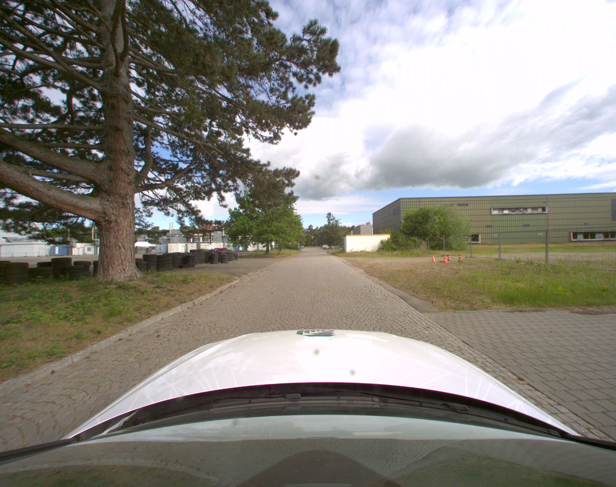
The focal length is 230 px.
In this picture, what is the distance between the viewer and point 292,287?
840cm

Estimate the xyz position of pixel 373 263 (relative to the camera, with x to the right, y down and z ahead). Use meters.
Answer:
(4.57, 1.59, 17.19)

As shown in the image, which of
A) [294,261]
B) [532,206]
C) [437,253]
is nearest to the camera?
[294,261]

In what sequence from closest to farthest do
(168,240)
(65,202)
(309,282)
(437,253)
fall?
(65,202), (309,282), (437,253), (168,240)

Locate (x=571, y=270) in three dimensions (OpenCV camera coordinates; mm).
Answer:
(11432, 1213, 10166)

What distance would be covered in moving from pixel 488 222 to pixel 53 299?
57.9 metres

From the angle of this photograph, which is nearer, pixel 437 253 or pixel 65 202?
pixel 65 202

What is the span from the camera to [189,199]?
1505cm

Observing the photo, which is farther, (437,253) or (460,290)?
(437,253)

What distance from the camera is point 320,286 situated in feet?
27.6

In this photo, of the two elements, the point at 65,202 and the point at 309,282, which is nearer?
the point at 65,202

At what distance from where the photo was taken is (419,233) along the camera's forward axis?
31.7 meters

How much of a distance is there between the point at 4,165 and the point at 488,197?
193 ft

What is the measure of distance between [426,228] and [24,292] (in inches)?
1323

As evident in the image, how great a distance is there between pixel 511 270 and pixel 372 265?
24.9 ft

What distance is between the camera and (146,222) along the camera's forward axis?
36.2 ft

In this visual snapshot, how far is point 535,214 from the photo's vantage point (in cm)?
4568

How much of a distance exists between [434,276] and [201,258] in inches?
727

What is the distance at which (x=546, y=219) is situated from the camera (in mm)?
45618

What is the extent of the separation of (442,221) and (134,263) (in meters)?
32.6

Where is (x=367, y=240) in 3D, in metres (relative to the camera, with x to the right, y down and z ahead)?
(7.65, -0.20, 32.19)

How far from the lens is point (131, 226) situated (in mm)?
7743

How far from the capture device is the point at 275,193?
12986 mm
